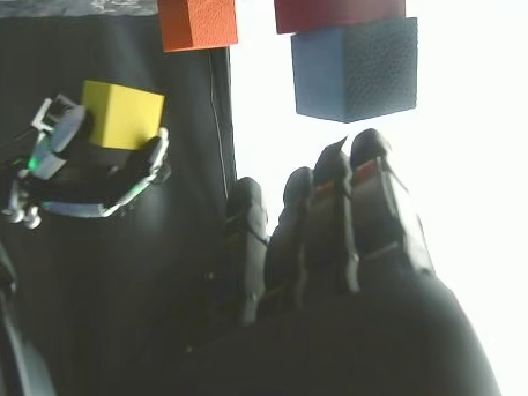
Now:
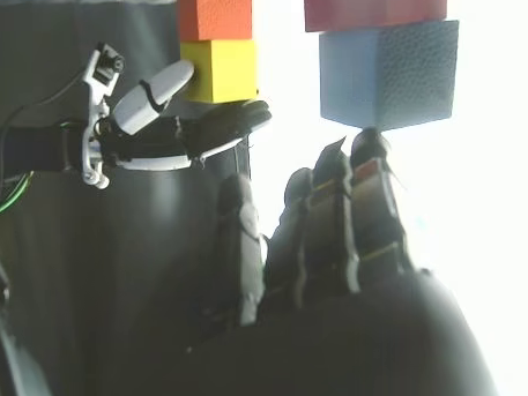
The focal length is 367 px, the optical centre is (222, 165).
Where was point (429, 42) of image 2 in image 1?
[390, 38]
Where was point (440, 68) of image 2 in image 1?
[402, 62]
